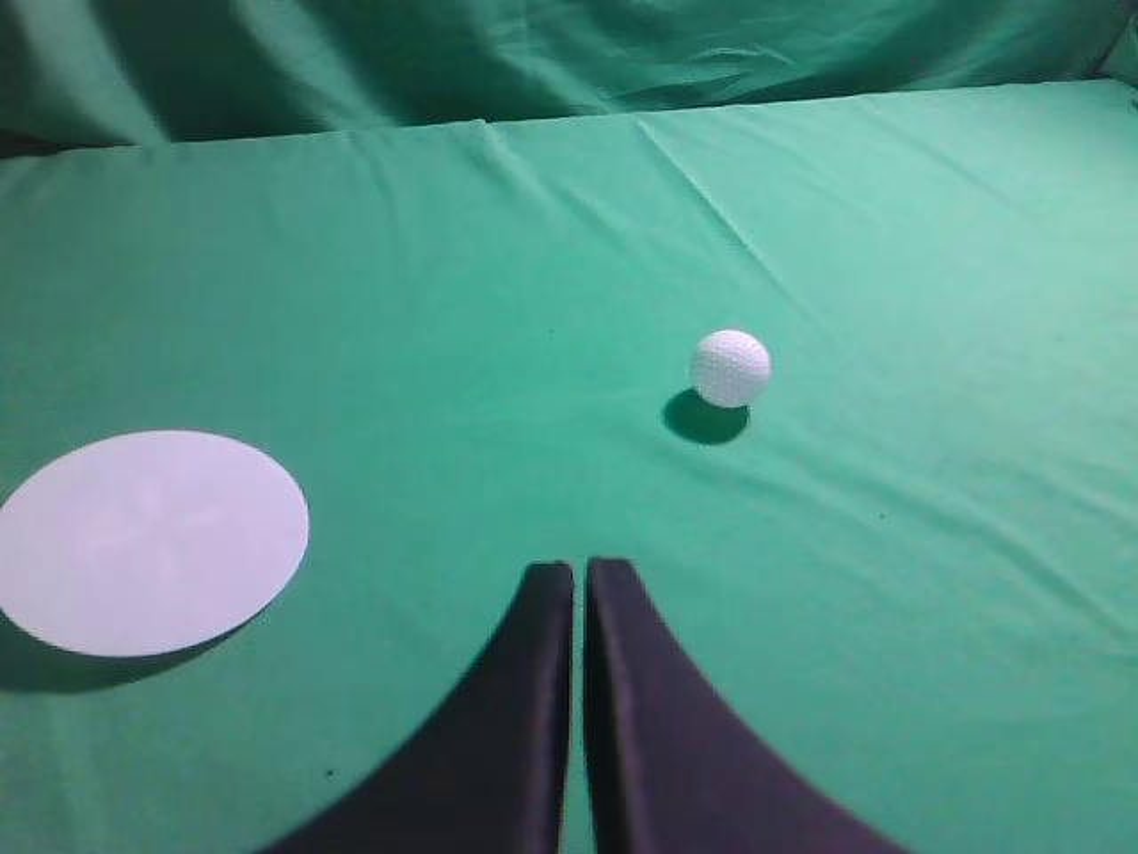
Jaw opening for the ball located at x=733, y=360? 1.4 inches.
